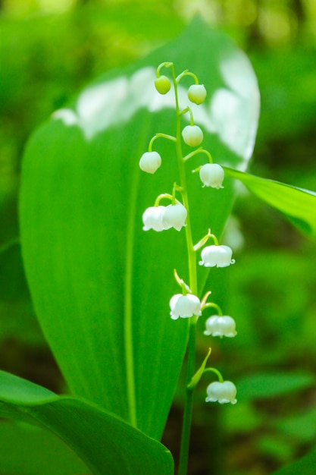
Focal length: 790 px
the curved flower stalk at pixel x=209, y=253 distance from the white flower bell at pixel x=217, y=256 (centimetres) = 0.2
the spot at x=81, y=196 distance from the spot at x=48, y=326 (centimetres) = 4.0
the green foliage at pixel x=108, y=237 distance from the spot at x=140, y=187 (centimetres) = 1.8
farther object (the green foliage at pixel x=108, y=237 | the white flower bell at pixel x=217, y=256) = green foliage
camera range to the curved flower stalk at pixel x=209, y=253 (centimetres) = 18.1
